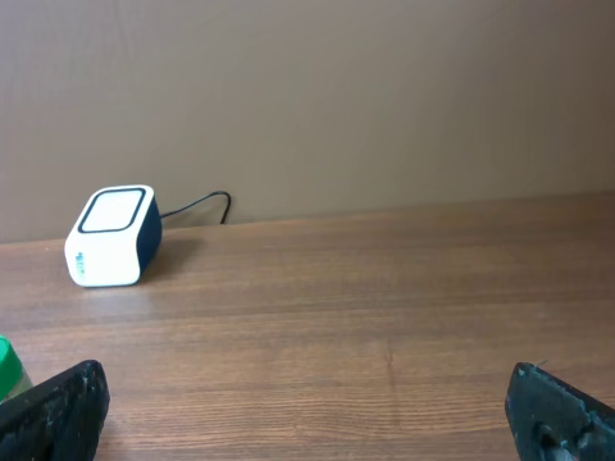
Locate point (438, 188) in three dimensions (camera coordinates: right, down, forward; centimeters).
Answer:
(19.7, -6.2, 62.3)

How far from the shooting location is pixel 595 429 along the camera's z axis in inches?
2.63

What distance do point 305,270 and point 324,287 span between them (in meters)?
0.05

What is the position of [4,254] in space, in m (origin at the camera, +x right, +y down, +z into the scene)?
(-0.448, 0.035, 0.609)

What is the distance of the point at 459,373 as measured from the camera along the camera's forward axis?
33.2 cm

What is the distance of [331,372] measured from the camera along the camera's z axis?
0.35 meters

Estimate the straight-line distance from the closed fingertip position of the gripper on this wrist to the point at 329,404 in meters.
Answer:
0.24

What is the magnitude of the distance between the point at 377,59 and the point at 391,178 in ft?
0.55

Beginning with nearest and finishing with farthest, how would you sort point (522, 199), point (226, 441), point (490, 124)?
point (226, 441)
point (490, 124)
point (522, 199)

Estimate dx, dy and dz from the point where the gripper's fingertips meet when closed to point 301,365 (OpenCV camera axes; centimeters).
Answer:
(-0.5, 8.1, 26.1)

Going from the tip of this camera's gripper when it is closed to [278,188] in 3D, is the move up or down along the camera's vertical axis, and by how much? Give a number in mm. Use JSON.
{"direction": "up", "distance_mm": 97}

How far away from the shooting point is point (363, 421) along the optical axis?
0.982ft

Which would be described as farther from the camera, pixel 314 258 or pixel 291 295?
pixel 314 258

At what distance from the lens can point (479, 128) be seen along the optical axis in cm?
58.5

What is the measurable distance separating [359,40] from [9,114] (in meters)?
0.49

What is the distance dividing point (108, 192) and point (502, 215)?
0.54 m

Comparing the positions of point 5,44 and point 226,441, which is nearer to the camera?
point 226,441

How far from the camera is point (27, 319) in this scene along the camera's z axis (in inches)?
17.83

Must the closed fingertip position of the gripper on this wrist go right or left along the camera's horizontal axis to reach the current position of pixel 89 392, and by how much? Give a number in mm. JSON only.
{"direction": "left", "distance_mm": 46}

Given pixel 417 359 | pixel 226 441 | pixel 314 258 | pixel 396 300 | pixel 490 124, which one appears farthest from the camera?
pixel 490 124

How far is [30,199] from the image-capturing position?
63.0 centimetres

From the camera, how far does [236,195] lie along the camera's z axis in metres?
0.63

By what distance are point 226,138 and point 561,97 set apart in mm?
469

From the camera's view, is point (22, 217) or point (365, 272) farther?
point (22, 217)

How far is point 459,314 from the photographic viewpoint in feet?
1.31

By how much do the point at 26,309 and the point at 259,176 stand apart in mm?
335

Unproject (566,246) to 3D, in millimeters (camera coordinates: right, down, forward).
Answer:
(311, 19, 494)
